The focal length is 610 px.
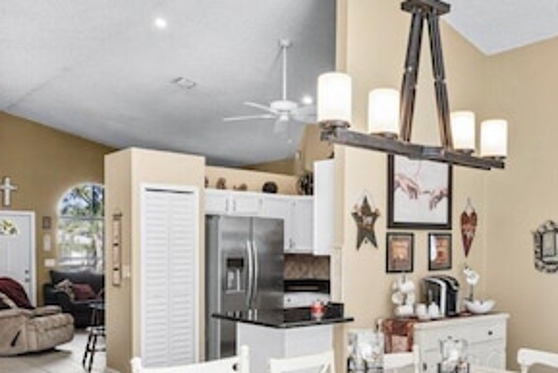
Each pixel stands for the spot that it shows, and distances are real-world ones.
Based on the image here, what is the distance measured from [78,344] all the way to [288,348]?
5.43m

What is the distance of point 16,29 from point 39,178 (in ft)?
17.8

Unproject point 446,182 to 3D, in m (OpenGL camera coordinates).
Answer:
(1.55, 0.03, -5.53)

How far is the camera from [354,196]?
4.84m

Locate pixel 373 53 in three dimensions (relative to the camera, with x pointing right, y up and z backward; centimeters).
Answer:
(78, 107, -505)

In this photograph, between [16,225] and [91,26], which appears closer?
[91,26]

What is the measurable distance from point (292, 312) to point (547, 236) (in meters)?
2.42

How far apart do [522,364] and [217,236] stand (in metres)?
4.46

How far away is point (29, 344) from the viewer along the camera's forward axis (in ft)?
25.5

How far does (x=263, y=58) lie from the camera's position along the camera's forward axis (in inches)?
277

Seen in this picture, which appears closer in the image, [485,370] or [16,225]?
[485,370]

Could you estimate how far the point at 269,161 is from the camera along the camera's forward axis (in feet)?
39.1

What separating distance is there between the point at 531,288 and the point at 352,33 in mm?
2788

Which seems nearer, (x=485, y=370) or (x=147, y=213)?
(x=485, y=370)

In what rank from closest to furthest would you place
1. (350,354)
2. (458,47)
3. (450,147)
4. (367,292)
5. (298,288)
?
(350,354) < (450,147) < (367,292) < (458,47) < (298,288)

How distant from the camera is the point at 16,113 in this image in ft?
36.0

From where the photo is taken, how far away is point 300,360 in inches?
104

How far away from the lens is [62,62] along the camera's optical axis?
7.71 meters

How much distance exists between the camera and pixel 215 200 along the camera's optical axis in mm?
7268

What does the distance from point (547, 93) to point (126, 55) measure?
183 inches

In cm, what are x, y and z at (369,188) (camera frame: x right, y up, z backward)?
(75, -3, -495)

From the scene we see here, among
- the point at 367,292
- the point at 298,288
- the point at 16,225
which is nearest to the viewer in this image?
the point at 367,292

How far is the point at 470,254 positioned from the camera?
569cm
